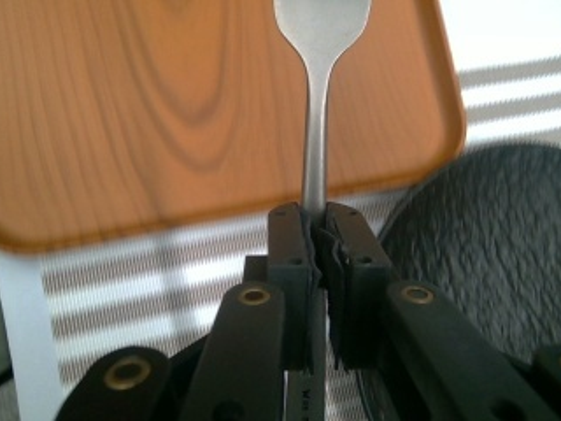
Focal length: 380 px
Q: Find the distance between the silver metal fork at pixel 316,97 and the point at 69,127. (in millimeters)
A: ~160 millimeters
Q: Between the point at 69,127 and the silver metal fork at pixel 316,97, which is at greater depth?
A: the point at 69,127
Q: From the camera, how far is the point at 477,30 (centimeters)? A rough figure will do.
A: ~24 centimeters
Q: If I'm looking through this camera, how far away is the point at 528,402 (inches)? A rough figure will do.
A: ~2 inches
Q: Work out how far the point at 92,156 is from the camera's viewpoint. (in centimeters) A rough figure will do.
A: ~20 centimeters
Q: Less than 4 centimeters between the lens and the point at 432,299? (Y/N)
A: N
